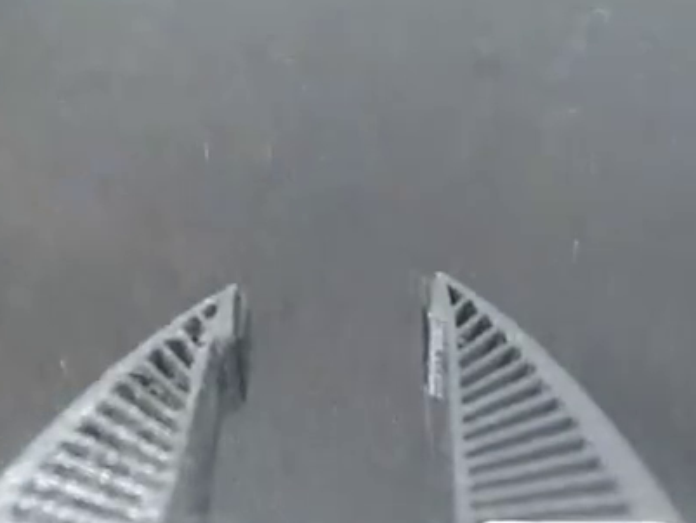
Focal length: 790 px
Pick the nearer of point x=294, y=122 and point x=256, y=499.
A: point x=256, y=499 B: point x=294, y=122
A: point x=256, y=499
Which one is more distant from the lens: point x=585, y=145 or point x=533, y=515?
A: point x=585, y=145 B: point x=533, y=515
A: point x=585, y=145
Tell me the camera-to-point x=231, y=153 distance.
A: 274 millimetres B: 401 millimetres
A: 274 millimetres
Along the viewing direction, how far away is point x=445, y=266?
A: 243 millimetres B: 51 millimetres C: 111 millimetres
A: 243 millimetres
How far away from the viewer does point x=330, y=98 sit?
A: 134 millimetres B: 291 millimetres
B: 291 millimetres
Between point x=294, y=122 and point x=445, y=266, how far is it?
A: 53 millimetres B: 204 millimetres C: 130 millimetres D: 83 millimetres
D: 83 millimetres
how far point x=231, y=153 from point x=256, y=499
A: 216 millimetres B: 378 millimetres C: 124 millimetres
C: 124 millimetres
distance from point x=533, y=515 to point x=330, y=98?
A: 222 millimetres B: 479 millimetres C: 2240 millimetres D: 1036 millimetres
A: 222 millimetres
